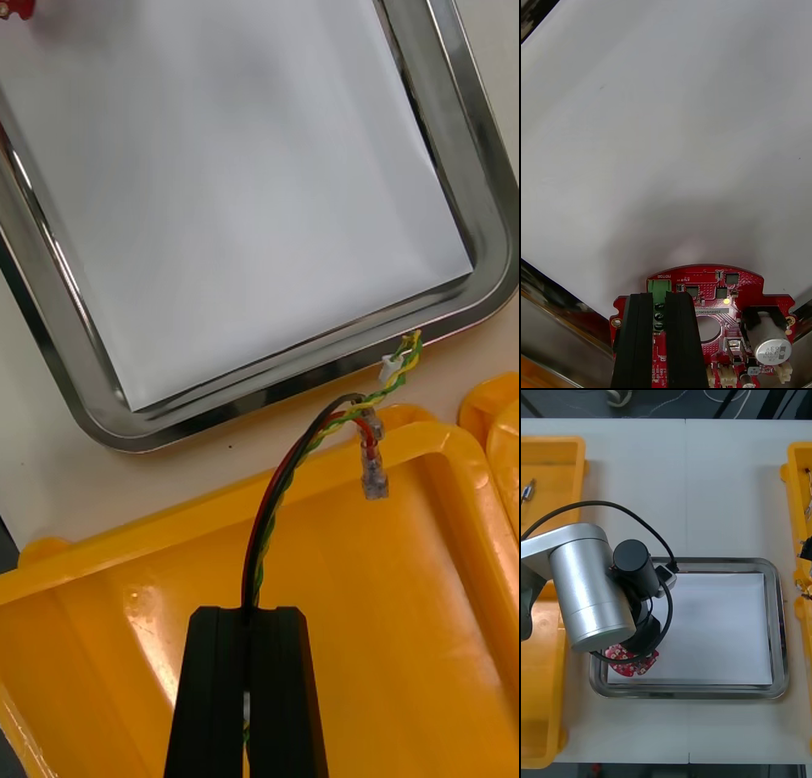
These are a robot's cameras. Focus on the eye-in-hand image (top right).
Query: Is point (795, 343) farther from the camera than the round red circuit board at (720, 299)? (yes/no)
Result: Yes
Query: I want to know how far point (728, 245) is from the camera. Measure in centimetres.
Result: That's 13.5 cm.
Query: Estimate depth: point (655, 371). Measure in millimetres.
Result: 117 mm from the camera.
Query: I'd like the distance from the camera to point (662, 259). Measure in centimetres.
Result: Roughly 13.4 cm from the viewpoint.
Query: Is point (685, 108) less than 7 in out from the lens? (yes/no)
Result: Yes
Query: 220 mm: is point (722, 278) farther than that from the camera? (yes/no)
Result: No
